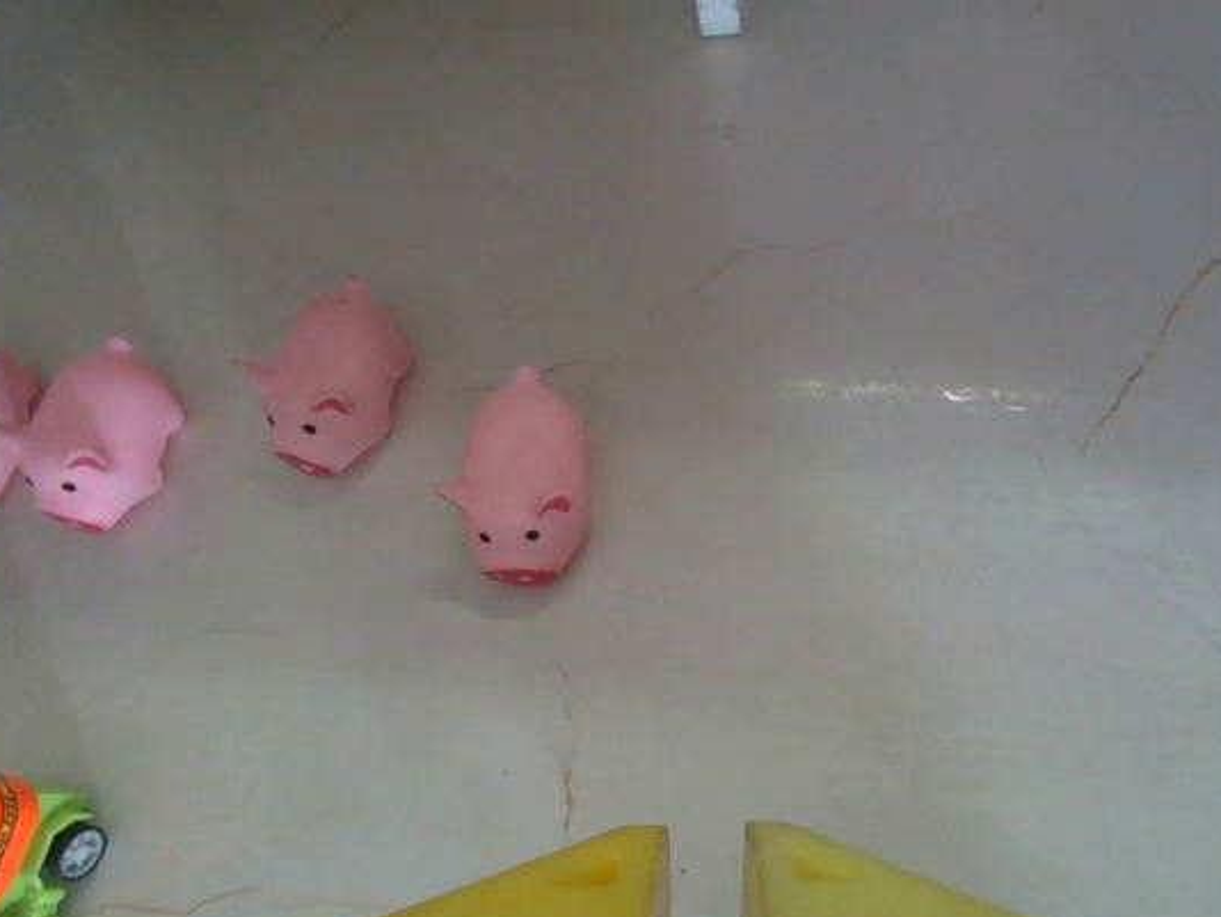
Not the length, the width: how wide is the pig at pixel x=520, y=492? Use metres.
Around 0.039 m, I'd say.

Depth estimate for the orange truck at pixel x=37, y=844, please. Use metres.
Around 0.198 m.

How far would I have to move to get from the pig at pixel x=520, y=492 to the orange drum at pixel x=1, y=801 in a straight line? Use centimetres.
roughly 12.9 cm

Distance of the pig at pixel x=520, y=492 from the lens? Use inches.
7.9 in, roughly.

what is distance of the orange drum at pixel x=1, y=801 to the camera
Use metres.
I'd estimate 0.191 m.

